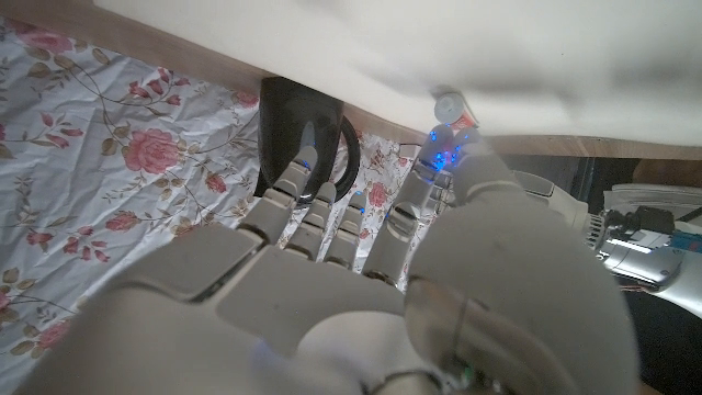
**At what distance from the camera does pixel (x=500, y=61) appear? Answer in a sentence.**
From the lens, pixel (x=500, y=61) is about 240 mm away.

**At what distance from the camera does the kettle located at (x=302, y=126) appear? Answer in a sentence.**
From the lens, the kettle located at (x=302, y=126) is about 420 mm away.

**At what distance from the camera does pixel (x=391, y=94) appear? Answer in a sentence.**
From the lens, pixel (x=391, y=94) is about 372 mm away.

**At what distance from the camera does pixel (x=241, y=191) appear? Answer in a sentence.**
From the lens, pixel (x=241, y=191) is about 579 mm away.

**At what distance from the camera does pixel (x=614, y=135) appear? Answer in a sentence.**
From the lens, pixel (x=614, y=135) is about 419 mm away.

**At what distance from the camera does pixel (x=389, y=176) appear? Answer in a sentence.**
From the lens, pixel (x=389, y=176) is about 902 mm away.

